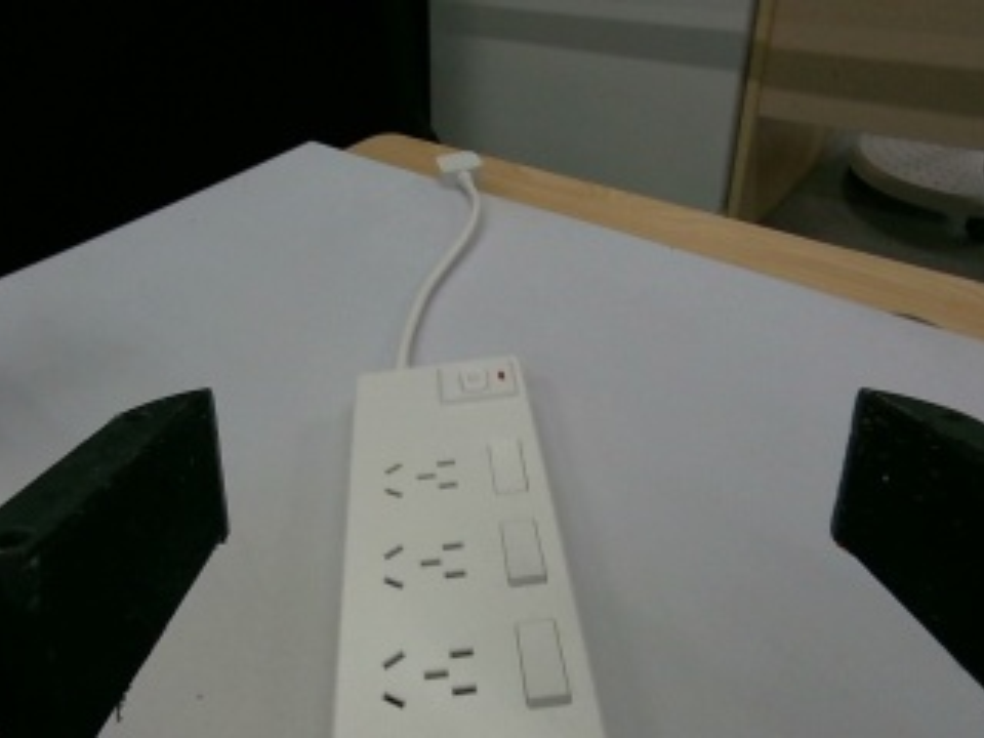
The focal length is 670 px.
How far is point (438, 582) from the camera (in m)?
0.248
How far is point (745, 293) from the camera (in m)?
0.410
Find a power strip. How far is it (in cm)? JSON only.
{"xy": [465, 662], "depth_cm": 22.3}
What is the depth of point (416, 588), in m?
0.247
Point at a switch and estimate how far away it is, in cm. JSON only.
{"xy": [545, 684], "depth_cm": 21.3}
